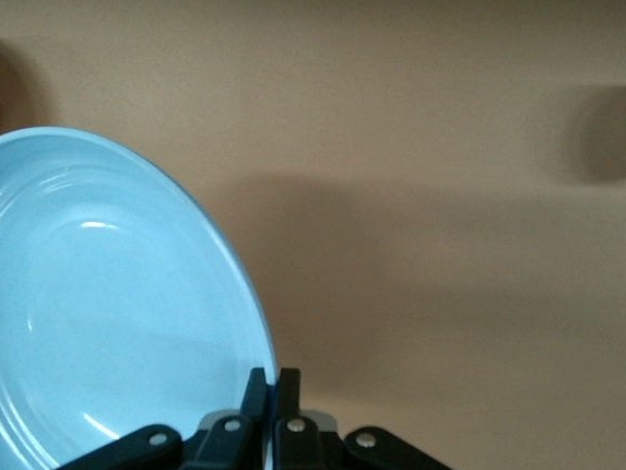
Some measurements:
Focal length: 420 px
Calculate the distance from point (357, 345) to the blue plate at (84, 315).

27.3 cm

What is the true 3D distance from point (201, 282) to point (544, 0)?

34.5 cm

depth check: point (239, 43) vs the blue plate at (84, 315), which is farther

Point (239, 43)

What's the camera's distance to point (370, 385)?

40.6 cm

